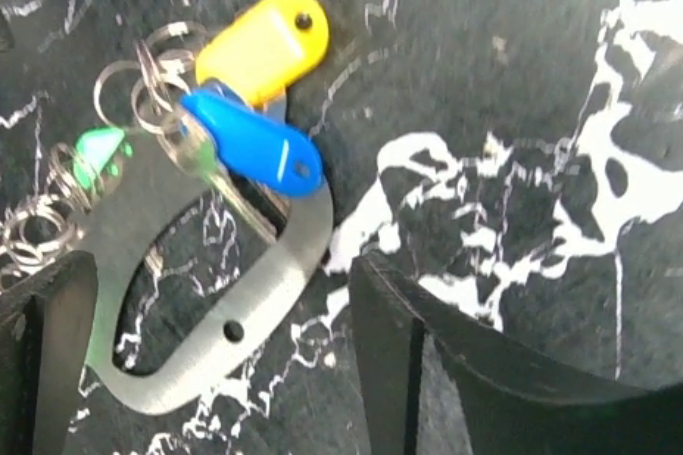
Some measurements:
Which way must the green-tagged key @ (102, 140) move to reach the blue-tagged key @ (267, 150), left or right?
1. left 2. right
2
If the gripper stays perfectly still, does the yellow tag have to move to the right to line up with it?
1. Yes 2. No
2
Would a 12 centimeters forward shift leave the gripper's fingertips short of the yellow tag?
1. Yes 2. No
2
